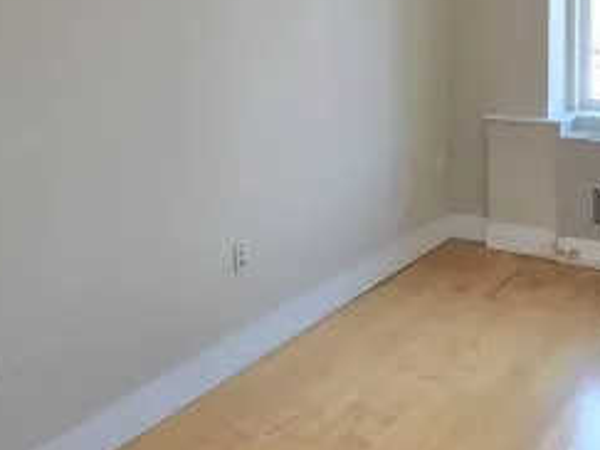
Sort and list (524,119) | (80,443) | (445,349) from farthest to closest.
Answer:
(524,119) > (445,349) > (80,443)

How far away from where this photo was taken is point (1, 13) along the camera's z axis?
2.52m

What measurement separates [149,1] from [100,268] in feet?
2.78

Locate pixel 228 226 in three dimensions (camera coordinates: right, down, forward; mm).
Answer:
(-234, -2, 3320)

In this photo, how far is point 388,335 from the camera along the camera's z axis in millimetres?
3565

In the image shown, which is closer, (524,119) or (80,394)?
(80,394)

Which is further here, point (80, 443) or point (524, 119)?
point (524, 119)

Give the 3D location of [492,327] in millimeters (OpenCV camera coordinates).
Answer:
(794, 423, 3532)

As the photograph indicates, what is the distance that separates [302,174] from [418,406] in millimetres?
1127

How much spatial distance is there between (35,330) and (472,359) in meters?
1.48

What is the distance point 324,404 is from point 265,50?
132cm

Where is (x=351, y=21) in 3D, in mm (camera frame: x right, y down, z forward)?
(233, -889, 3790)

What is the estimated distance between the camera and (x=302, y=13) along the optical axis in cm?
353

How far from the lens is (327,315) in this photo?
3.81 meters

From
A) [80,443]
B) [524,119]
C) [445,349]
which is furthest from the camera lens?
[524,119]

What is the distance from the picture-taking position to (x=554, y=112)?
4.20 metres

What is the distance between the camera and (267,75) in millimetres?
3410

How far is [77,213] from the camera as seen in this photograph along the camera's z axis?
9.20 ft

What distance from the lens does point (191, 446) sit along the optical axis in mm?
2921

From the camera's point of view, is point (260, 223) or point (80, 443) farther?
point (260, 223)

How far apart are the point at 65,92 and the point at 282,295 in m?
1.26

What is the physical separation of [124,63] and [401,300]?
166cm

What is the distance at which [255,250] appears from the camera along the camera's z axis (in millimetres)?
3454
